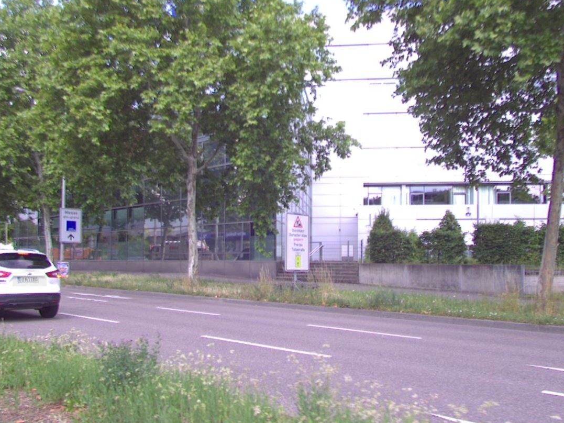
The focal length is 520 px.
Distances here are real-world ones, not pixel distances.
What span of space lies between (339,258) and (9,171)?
21.6 meters

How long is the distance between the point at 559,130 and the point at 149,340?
13.8 metres

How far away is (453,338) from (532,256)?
1418 cm

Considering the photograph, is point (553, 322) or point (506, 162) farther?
point (506, 162)

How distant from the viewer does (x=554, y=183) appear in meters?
52.9

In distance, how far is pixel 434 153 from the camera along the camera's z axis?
5425 cm

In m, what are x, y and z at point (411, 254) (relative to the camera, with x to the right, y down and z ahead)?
(6.49, 2.09, 25.78)

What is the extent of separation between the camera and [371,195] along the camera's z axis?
54.2m

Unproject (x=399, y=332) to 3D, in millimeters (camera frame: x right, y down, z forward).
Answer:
(2530, 2535, 11043)

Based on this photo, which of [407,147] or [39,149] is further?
[407,147]

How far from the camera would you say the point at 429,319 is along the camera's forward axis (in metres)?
12.9

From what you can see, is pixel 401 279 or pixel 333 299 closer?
pixel 333 299

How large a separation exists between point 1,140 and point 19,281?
2245cm

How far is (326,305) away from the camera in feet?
50.9

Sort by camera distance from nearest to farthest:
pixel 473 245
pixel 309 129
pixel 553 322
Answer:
pixel 553 322 → pixel 309 129 → pixel 473 245

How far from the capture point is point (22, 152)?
2888cm

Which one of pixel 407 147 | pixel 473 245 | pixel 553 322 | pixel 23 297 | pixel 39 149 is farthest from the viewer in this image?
pixel 407 147

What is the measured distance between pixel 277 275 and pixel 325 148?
50.2 feet

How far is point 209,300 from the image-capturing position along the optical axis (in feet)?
62.4

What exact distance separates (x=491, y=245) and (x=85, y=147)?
708 inches

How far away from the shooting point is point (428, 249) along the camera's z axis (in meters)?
25.2

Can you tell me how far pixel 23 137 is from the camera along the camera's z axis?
29991 mm

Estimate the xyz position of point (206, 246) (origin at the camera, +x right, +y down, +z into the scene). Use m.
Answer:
(-8.79, 4.02, 61.52)
